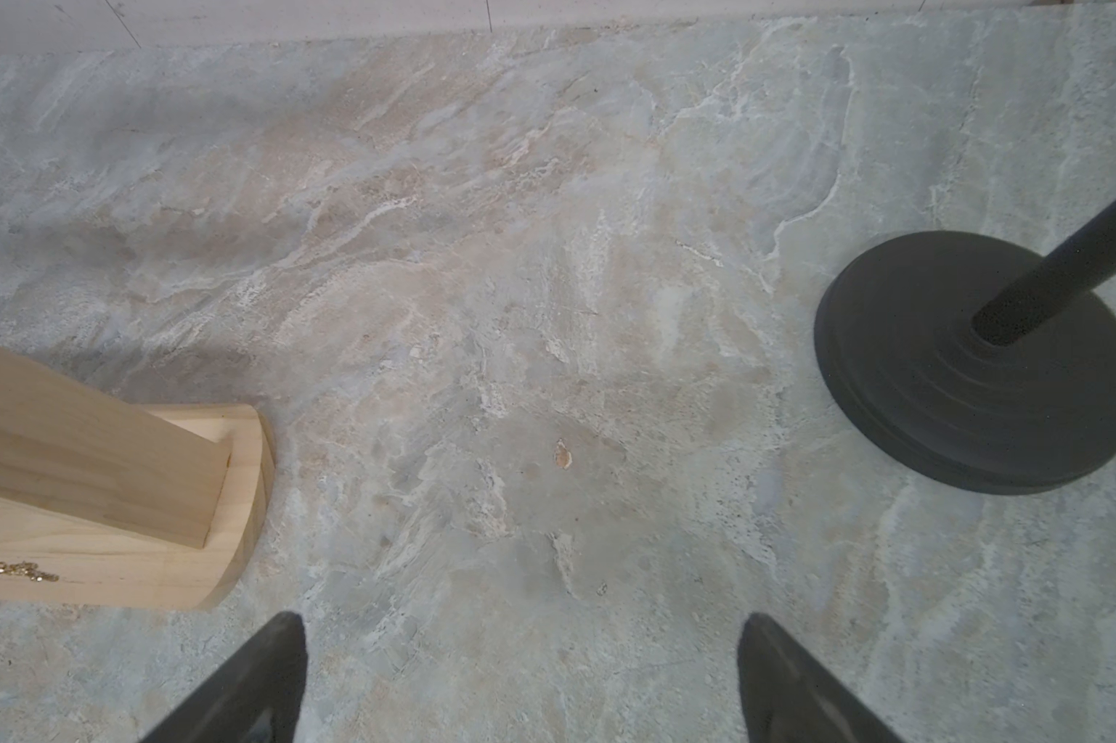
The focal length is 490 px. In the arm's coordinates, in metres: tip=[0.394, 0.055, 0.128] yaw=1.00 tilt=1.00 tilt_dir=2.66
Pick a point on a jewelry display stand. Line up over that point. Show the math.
Jewelry display stand: at (23, 487)
Where the gripper would land: (557, 650)
Error right in the picture ~ -0.154 m
Error up in the picture ~ 0.036 m
Picture right, in the arm's axes = (cos(yaw), sin(yaw)) = (cos(1.00), sin(1.00)) = (0.540, 0.841)
Picture up, in the arm's axes = (-sin(yaw), cos(yaw)) = (-0.841, 0.540)
Move = error right * picture right + error up * picture up = -0.154 * (0.540, 0.841) + 0.036 * (-0.841, 0.540) = (-0.113, -0.110) m
Goal = tip + move = (0.394, 0.055) + (-0.113, -0.110) = (0.281, -0.055) m
Length of the move = sqrt((-0.113)**2 + (-0.110)**2) = 0.158 m
Lined up before moving (within 0.02 m)? 0.158 >= 0.02, so no
